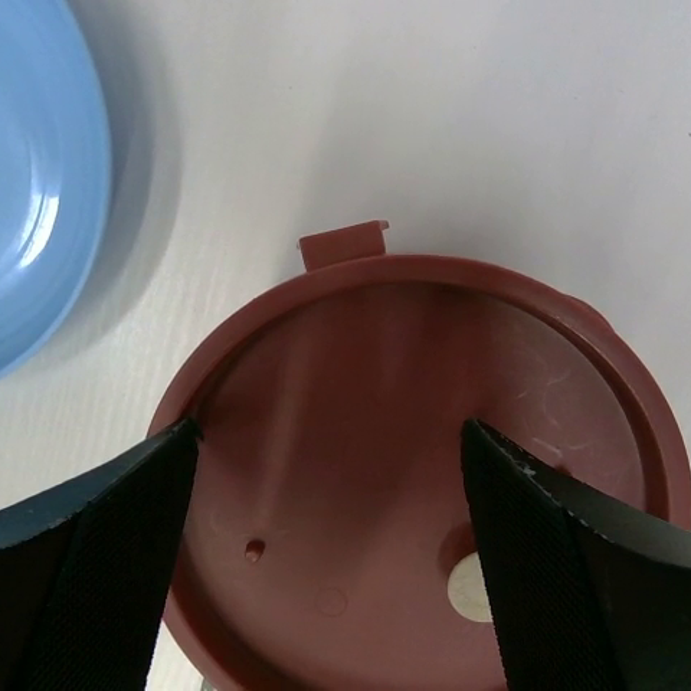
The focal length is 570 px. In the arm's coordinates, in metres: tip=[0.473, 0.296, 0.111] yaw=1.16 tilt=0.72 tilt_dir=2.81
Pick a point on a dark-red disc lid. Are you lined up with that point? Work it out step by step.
Dark-red disc lid: pixel (333, 392)
Going straight down, the gripper lands at: (326, 417)
Gap right in the picture ~ 0.001 m
Gap up in the picture ~ 0.007 m
Picture right, in the arm's axes = (cos(yaw), sin(yaw)) = (cos(1.16), sin(1.16)) = (0.399, 0.917)
Picture up, in the arm's axes = (-sin(yaw), cos(yaw)) = (-0.917, 0.399)
Move = gap right * picture right + gap up * picture up = 0.001 * (0.399, 0.917) + 0.007 * (-0.917, 0.399) = (-0.006, 0.004) m
Goal = tip + move = (0.473, 0.296) + (-0.006, 0.004) = (0.467, 0.300) m
Length of the move = sqrt((-0.006)**2 + 0.004**2) = 0.007 m
Lined up (within 0.02 m)? 0.007 < 0.02, so yes
